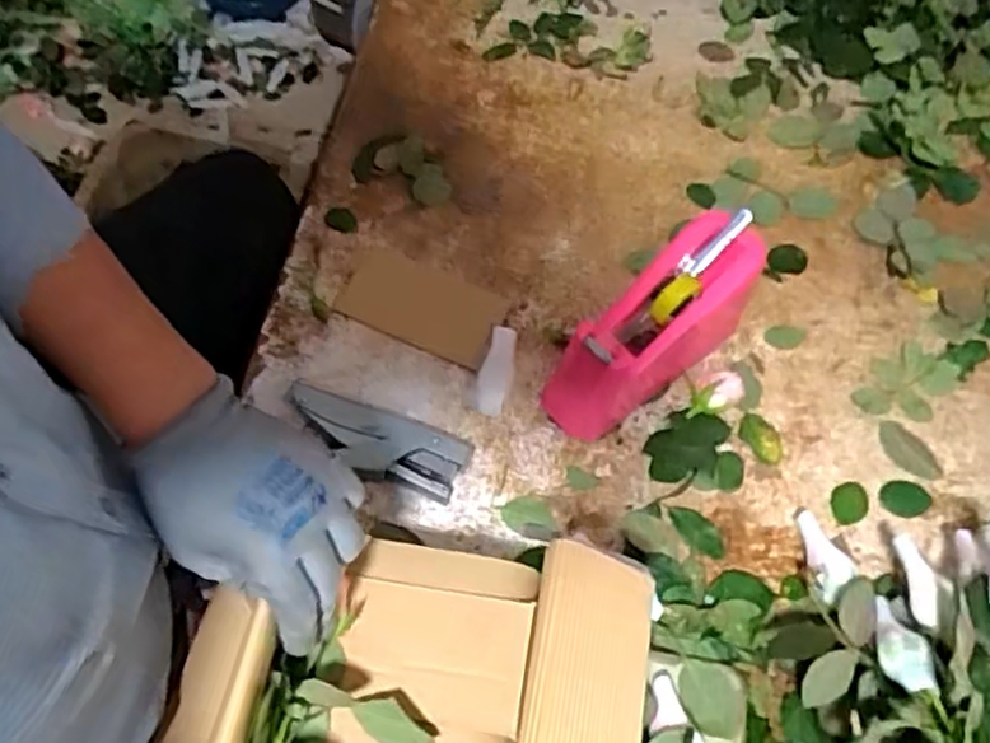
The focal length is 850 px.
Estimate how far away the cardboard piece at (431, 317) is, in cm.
73.5
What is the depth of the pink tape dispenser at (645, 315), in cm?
69.3
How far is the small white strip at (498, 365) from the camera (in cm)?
71.0
